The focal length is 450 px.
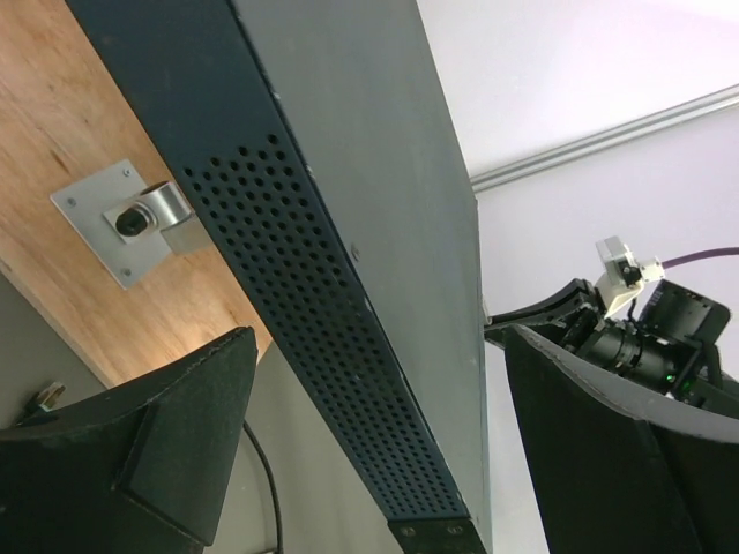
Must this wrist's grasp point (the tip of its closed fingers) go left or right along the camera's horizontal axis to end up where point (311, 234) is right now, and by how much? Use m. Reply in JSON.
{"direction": "left", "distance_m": 0.021}

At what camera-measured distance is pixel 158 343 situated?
436mm

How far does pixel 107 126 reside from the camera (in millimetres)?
445

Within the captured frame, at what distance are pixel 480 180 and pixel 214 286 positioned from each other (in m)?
0.679

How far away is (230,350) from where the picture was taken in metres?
0.126

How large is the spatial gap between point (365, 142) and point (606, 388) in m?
0.134

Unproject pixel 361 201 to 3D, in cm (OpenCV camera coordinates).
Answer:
(-0.5, -2.8, 16.8)

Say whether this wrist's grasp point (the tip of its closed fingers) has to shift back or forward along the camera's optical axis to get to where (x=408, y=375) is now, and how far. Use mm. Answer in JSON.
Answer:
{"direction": "forward", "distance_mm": 22}

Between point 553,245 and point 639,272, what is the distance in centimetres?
52.0

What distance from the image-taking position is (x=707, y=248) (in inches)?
32.81

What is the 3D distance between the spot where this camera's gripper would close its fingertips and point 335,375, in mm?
35

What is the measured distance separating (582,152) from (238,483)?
882mm

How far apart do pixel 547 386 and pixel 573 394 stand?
0.052ft

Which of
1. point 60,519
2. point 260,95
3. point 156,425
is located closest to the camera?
point 60,519

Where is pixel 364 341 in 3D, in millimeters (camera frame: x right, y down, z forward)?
(-4, 23, 162)

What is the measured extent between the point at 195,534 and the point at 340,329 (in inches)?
3.03

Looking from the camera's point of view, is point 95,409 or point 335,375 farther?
point 335,375

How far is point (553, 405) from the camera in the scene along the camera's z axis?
0.105m

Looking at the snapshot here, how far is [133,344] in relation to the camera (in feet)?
1.350

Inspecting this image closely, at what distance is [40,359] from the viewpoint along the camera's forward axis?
0.347m

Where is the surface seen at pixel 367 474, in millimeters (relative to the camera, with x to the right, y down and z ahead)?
(-3, 90, 204)

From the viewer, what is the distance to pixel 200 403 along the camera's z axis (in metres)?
0.106

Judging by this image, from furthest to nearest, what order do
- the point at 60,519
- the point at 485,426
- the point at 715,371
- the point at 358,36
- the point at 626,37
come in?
the point at 626,37 → the point at 715,371 → the point at 485,426 → the point at 358,36 → the point at 60,519

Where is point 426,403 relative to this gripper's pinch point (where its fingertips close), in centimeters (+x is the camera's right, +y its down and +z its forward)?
(2.0, 3.2, 3.4)

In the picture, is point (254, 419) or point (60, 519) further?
point (254, 419)

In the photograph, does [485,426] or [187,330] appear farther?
[187,330]

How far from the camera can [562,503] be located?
0.101 meters
